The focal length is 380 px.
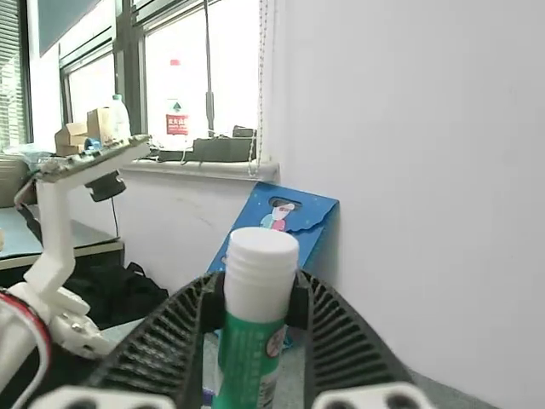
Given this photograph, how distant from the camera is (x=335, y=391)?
0.078 m

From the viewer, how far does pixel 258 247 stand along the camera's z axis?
4.59 inches

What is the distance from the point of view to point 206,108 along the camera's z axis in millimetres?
938

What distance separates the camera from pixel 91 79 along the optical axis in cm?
171.8

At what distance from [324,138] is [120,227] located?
777 mm

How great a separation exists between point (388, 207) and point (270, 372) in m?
0.413

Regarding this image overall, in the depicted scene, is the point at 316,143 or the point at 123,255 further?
the point at 123,255

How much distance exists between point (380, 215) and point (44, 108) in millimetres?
2302

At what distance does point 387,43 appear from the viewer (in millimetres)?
507

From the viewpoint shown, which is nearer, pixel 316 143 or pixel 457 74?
pixel 457 74

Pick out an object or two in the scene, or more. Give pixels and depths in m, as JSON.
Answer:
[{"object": "glue stick", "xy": [255, 314], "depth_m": 0.120}]

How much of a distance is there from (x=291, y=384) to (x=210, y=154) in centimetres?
47.7

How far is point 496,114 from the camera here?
0.415 m

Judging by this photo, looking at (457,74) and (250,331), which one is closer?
(250,331)

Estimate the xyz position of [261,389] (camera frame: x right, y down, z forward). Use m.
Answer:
(-0.007, 0.062, 0.128)

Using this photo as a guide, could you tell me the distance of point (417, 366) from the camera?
496 millimetres

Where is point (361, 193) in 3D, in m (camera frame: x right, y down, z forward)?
(0.113, -0.016, 0.539)

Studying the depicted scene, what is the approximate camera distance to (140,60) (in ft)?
4.248
